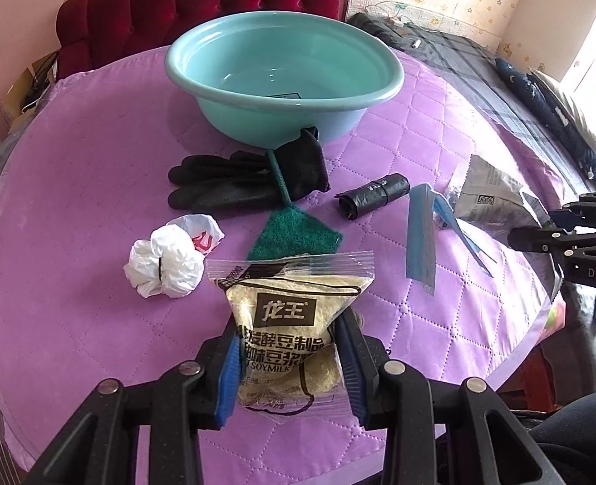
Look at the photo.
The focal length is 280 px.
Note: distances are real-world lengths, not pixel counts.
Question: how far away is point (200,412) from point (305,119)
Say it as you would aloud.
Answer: Twenty-three centimetres

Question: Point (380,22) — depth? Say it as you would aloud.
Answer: One hundred five centimetres

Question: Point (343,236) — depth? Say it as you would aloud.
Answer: Twenty-six centimetres

